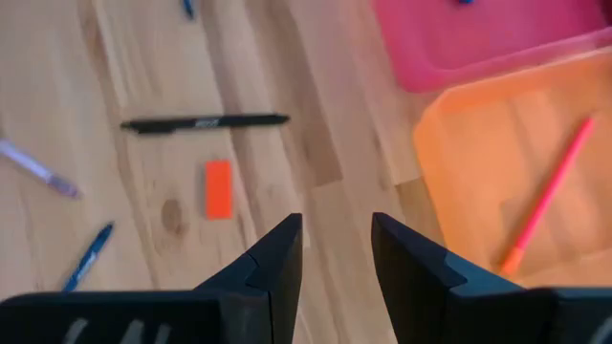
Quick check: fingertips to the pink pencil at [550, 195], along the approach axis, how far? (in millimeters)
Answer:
173 mm
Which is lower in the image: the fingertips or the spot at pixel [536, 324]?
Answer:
the spot at pixel [536, 324]
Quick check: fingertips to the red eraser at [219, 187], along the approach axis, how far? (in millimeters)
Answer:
158 mm
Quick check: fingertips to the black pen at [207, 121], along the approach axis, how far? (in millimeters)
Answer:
181 mm
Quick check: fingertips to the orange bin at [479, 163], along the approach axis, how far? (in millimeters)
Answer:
188 mm
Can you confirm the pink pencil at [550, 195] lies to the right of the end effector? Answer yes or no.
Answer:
yes
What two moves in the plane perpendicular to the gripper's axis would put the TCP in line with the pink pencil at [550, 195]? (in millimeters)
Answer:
right 218 mm and down 68 mm
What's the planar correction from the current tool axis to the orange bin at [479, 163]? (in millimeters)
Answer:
right 152 mm and down 41 mm
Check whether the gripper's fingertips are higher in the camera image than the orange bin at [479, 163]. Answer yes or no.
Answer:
no
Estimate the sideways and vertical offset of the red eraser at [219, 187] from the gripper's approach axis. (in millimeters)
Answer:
left 93 mm and down 54 mm
